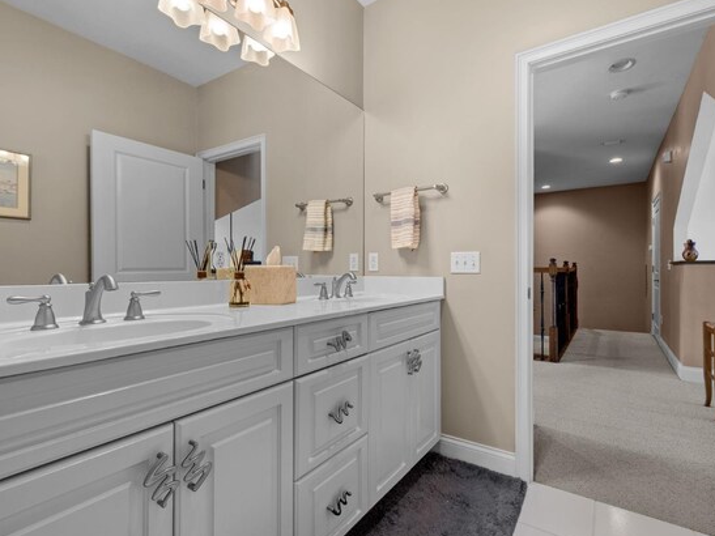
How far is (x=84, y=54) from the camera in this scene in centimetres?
125

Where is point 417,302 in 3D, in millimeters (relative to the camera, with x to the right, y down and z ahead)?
(279, 160, 1776)

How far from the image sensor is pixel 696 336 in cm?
323

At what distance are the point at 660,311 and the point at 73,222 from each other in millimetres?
5855

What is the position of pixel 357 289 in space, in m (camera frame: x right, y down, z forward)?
(0.00, 0.13, 2.29)

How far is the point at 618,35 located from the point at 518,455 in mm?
1877

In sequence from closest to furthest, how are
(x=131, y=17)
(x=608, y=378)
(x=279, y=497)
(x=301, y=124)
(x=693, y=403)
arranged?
(x=279, y=497), (x=131, y=17), (x=301, y=124), (x=693, y=403), (x=608, y=378)

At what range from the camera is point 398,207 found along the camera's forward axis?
2085 millimetres

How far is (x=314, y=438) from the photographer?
47.0 inches

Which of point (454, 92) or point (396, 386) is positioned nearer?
point (396, 386)

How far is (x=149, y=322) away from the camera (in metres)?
1.19

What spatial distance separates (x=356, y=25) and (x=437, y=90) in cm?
71

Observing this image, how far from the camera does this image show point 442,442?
79.3 inches

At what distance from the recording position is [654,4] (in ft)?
4.88

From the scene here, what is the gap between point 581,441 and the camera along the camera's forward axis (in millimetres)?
2136

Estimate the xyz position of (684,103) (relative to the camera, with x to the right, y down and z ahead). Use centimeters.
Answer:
(295, -148, 336)

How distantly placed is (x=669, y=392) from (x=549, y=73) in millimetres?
2677

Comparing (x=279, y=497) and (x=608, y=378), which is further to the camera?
(x=608, y=378)

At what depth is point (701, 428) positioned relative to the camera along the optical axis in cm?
227

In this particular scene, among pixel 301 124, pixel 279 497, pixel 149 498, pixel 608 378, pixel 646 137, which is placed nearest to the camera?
pixel 149 498

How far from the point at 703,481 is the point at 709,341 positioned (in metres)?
1.26

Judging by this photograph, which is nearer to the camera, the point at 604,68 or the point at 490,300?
the point at 490,300

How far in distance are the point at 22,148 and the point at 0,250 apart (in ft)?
0.95
